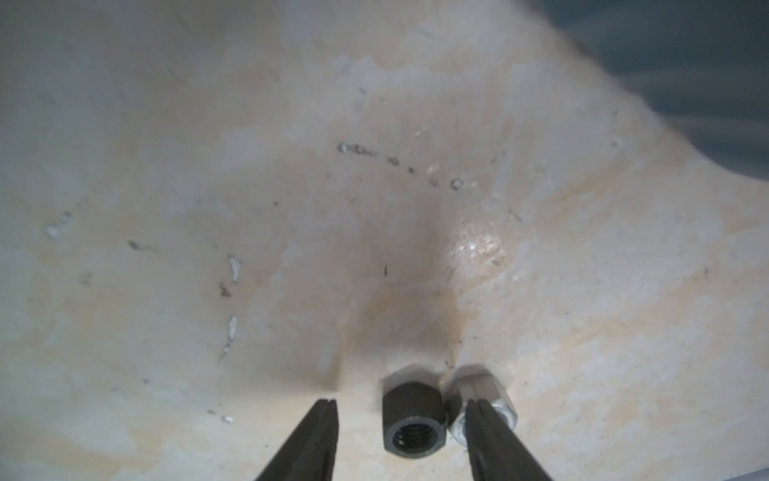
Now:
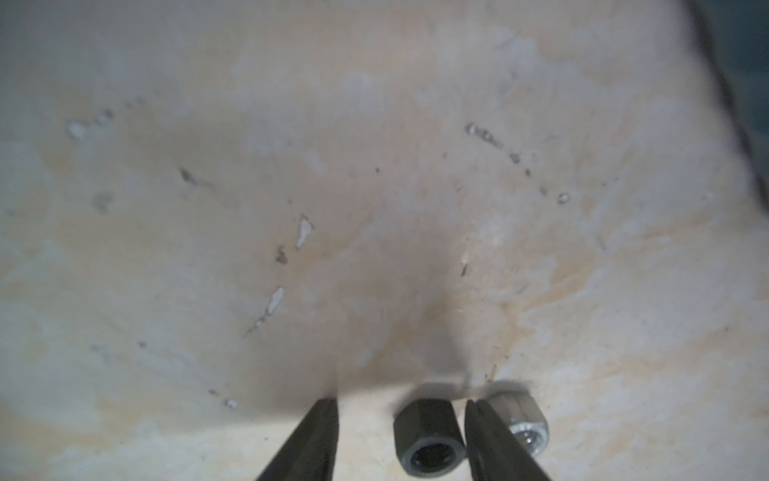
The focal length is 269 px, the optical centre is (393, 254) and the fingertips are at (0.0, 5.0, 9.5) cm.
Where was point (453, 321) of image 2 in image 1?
[393, 317]
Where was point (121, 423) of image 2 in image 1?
[151, 446]
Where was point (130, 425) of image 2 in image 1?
[158, 447]
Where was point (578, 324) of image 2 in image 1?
[524, 297]
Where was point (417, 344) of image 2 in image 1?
[368, 344]
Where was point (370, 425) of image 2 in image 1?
[352, 423]
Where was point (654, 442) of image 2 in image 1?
[670, 405]
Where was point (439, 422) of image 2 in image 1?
[411, 405]
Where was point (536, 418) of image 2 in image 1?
[494, 399]
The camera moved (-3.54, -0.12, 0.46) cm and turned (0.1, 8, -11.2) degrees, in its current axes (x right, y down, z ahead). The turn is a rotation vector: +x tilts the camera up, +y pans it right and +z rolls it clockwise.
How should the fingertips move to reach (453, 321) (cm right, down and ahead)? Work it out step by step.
In image 1: (393, 317)
Lens distortion: small
Corrected for the turn = (393, 317) rotated by (-0.1, -8, 11.2) degrees = (343, 313)
Parallax in x = 343 - 453 = -110 px
Pixels from centre = 343 - 393 = -50 px
Depth = (focal length * move right - pixels from centre * move ahead) / parallax = (269 * (-3.54) - (-50) * 0.46) / (-110) = (-952.26 - (-23)) / (-110) = -929.26 / (-110) = 8.4 cm
Right of the camera ~ 1.9 cm
Down from the camera ~ 1.9 cm
Offset = (right, down, depth) - fingertips = (1.9, 1.9, 8.4) - (0.0, 5.0, 9.5) = (1.9, -3.1, -1.1) cm
Between the fingers? no
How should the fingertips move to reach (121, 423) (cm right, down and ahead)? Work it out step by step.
In image 1: (151, 446)
Lens distortion: small
Corrected for the turn = (151, 446) rotated by (-0.1, -8, 11.2) degrees = (31, 416)
Parallax in x = 31 - 121 = -90 px
Pixels from centre = 31 - 393 = -362 px
Depth = (focal length * move right - pixels from centre * move ahead) / parallax = (269 * (-3.54) - (-362) * 0.46) / (-90) = (-952.26 - (-166.52)) / (-90) = -785.74 / (-90) = 8.7 cm
Right of the camera ~ -8.9 cm
Down from the camera ~ 5.1 cm
Offset = (right, down, depth) - fingertips = (-8.9, 5.1, 8.7) - (0.0, 5.0, 9.5) = (-8.9, 0.1, -0.8) cm
Between the fingers? no
